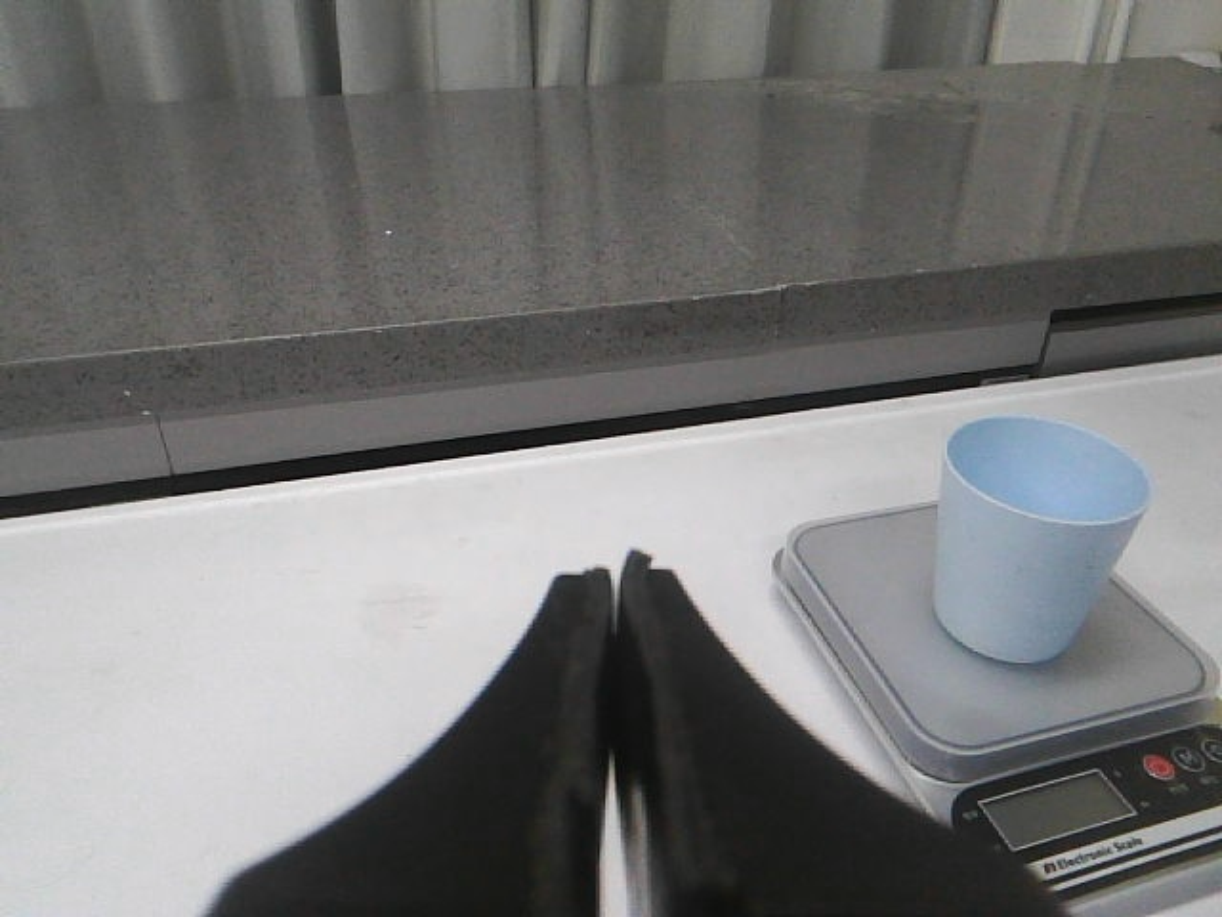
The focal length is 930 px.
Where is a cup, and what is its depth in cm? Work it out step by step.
Location: (1075, 491)
Opposite edges: (963, 642), (1071, 425)
Size in pixels = sqrt((1071 - 963)^2 + (642 - 425)^2) = 242 px
True size: about 10.0 cm
Depth = focal length * true size / size in pixels = 930 * 10.0 / 242 = 38.4 cm
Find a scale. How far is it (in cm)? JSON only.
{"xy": [1079, 759], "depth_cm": 37.0}
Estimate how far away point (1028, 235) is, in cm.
66.2
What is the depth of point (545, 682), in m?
0.09
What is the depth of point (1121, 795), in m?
0.36
